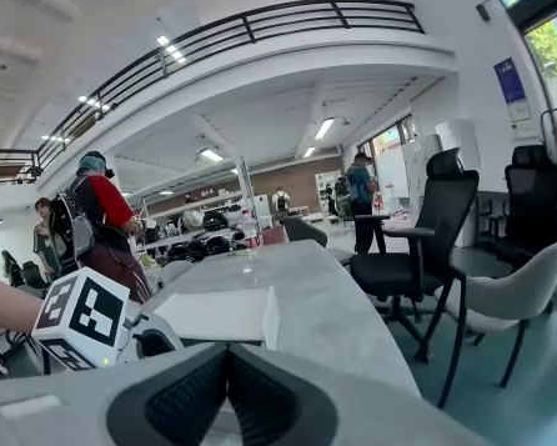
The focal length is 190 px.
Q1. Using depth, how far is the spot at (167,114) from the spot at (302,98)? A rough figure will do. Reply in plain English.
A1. The distance of the spot at (167,114) from the spot at (302,98) is about 2.2m.

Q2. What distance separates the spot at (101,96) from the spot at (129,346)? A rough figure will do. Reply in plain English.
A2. Between the spot at (101,96) and the spot at (129,346), the distance is 4.1m.

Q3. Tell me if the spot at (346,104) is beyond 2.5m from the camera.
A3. yes

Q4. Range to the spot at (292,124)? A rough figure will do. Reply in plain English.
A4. The spot at (292,124) appears at a camera distance of 4.1m.

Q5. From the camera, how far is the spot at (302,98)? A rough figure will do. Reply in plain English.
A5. The distance between the lens and the spot at (302,98) is 3.1m.

